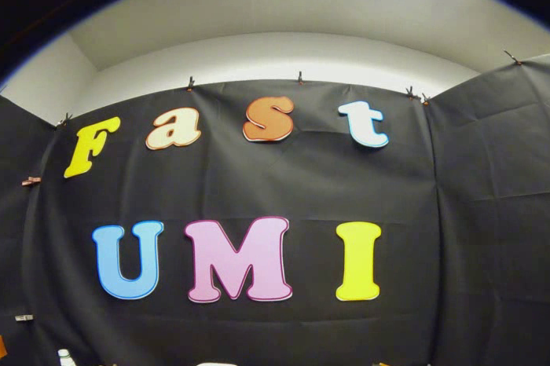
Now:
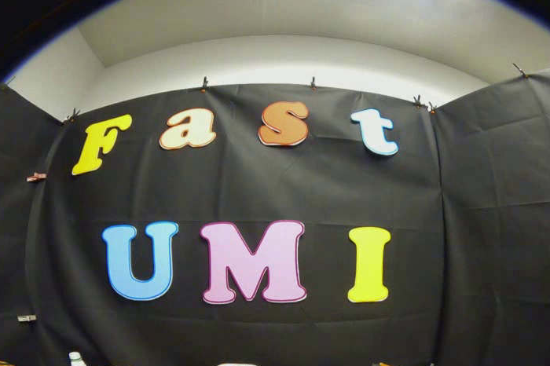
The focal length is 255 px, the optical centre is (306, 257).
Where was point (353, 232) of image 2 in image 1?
[340, 228]
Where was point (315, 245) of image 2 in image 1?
[301, 241]
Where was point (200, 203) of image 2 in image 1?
[185, 201]
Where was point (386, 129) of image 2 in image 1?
[375, 121]
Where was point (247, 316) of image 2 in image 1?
[233, 314]
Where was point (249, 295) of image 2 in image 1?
[234, 294]
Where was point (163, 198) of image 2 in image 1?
[150, 197]
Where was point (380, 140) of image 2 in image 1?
[369, 132]
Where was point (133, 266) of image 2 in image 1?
[121, 266]
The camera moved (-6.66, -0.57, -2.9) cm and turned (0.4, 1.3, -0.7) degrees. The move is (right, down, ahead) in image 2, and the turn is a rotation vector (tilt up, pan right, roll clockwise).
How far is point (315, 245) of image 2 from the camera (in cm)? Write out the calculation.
Match in image 1: (301, 241)
Lens distortion: small
With the camera's turn undone = (301, 241) rotated by (-0.4, -1.3, 0.7) degrees = (295, 243)
Shift in x = 295 - 315 = -20 px
Pixels from centre = 295 - 306 = -11 px
Depth = (focal length * move right - pixels from centre * move ahead) / shift = (255 * (-6.66) - (-11) * (-2.9)) / (-20) = (-1698.3 - 31.9) / (-20) = -1730.2 / (-20) = 86.5 cm
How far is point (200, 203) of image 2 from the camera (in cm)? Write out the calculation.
Match in image 1: (185, 201)
Lens distortion: too large to triangulate
Estimated depth ~ 81.1 cm
